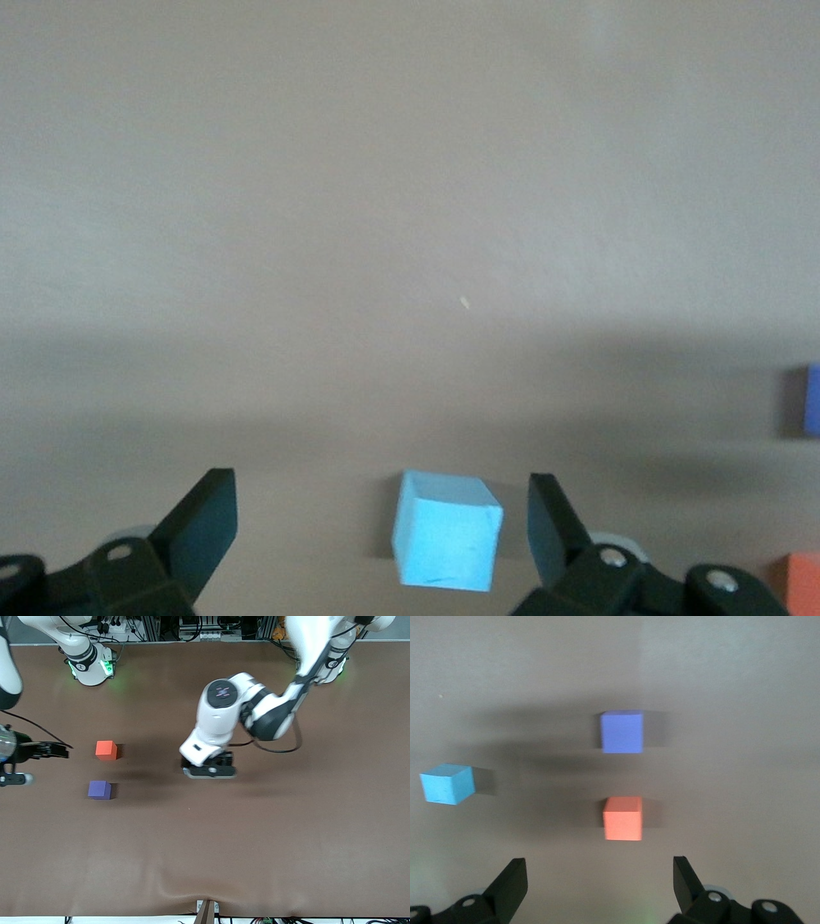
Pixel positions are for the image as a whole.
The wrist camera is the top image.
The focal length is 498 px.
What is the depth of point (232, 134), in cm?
35.8
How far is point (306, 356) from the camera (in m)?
0.37
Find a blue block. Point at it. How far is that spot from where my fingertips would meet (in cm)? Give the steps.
Where the fingertips would meet: at (382, 501), depth ≈ 16.4 cm
Blue block: at (447, 529), depth ≈ 32.0 cm
Ahead = object depth - fingertip depth = 32.0 - 16.4 = 15.6 cm
Right of the fingertips ≈ 3.2 cm
Down from the fingertips ≈ 7.7 cm
Total distance = √(ahead² + right² + down²) = √(15.6² + 3.2² + 7.7²) = 17.7 cm
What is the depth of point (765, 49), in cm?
40.1
